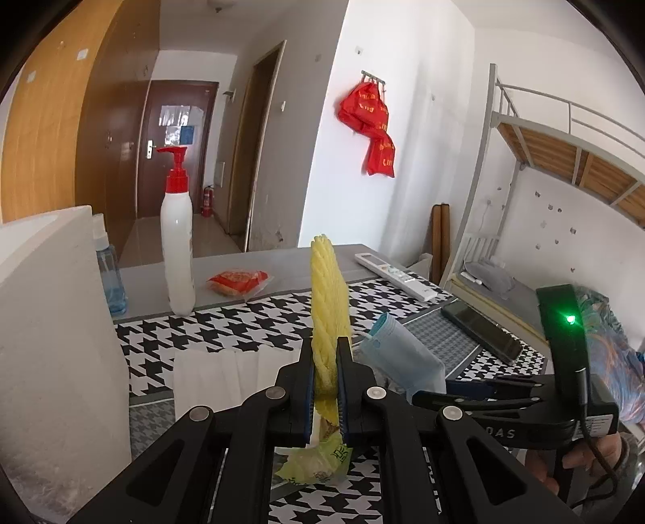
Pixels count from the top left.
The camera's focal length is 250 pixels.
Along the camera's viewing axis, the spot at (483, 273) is 1.37 m out.
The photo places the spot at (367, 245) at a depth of 1.79 m.
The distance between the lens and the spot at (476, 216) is 1.93 m.
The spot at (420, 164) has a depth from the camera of 1.72 m.
